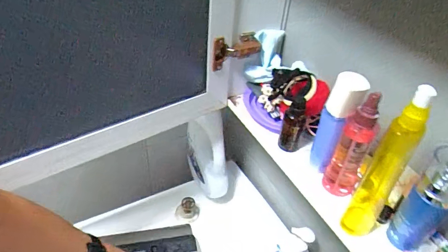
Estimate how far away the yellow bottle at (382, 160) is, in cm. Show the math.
Endpoints: (431, 85), (350, 234)
Actual size ~ 19.8 cm
Apparent size = sqrt((431 - 350)**2 + (234 - 85)**2) = 170 px
Focal length ~ 330 px
Distance = focal length * actual size / apparent size = 330 * 19.8 / 170 = 38.4 cm
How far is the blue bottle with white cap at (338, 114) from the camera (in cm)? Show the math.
Endpoints: (358, 73), (310, 164)
Actual size ~ 14.5 cm
Apparent size = sqrt((358 - 310)**2 + (164 - 73)**2) = 103 px
Distance = focal length * actual size / apparent size = 330 * 14.5 / 103 = 46.5 cm
